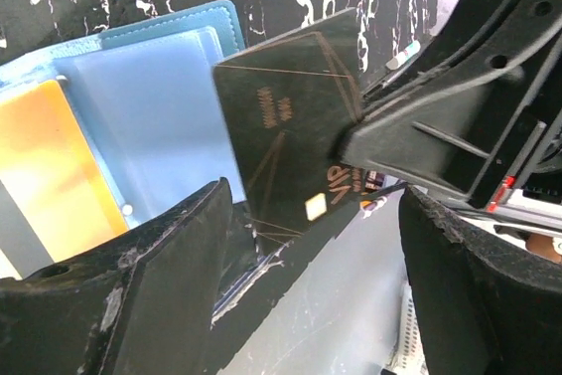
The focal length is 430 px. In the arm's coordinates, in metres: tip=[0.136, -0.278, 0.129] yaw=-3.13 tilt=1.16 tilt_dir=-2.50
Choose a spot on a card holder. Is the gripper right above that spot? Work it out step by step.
Card holder: pixel (70, 141)
Where the gripper would land: (283, 185)
Error right in the picture: about -0.019 m
Error up in the picture: about 0.007 m
Picture right, in the arm's axes = (cos(yaw), sin(yaw)) = (cos(-3.13), sin(-3.13)) = (-1.000, -0.012)
Picture up, in the arm's axes = (-sin(yaw), cos(yaw)) = (0.012, -1.000)
Move = error right * picture right + error up * picture up = -0.019 * (-1.000, -0.012) + 0.007 * (0.012, -1.000) = (0.019, -0.007) m
New position = tip + move = (0.136, -0.278) + (0.019, -0.007) = (0.155, -0.285) m
Distance to move = sqrt(0.019^2 + (-0.007)^2) = 0.02025 m
Lined up (within 0.02 m)? 0.02025 >= 0.02, so no
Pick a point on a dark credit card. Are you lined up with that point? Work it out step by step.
Dark credit card: pixel (286, 84)
Where the gripper would land: (283, 185)
Error right in the picture: about -0.006 m
Error up in the picture: about 0.038 m
Picture right, in the arm's axes = (cos(yaw), sin(yaw)) = (cos(-3.13), sin(-3.13)) = (-1.000, -0.012)
Picture up, in the arm's axes = (-sin(yaw), cos(yaw)) = (0.012, -1.000)
Move = error right * picture right + error up * picture up = -0.006 * (-1.000, -0.012) + 0.038 * (0.012, -1.000) = (0.006, -0.038) m
New position = tip + move = (0.136, -0.278) + (0.006, -0.038) = (0.142, -0.316) m
Distance to move = sqrt(0.006^2 + (-0.038)^2) = 0.038 m
Lined up (within 0.02 m)? 0.038 >= 0.02, so no
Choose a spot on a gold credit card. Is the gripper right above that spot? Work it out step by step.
Gold credit card: pixel (5, 166)
Where the gripper would land: (283, 185)
Error right in the picture: about -0.044 m
Error up in the picture: about 0.005 m
Picture right, in the arm's axes = (cos(yaw), sin(yaw)) = (cos(-3.13), sin(-3.13)) = (-1.000, -0.012)
Picture up, in the arm's axes = (-sin(yaw), cos(yaw)) = (0.012, -1.000)
Move = error right * picture right + error up * picture up = -0.044 * (-1.000, -0.012) + 0.005 * (0.012, -1.000) = (0.044, -0.004) m
New position = tip + move = (0.136, -0.278) + (0.044, -0.004) = (0.180, -0.282) m
Distance to move = sqrt(0.044^2 + (-0.004)^2) = 0.044 m
Lined up (within 0.02 m)? 0.044 >= 0.02, so no
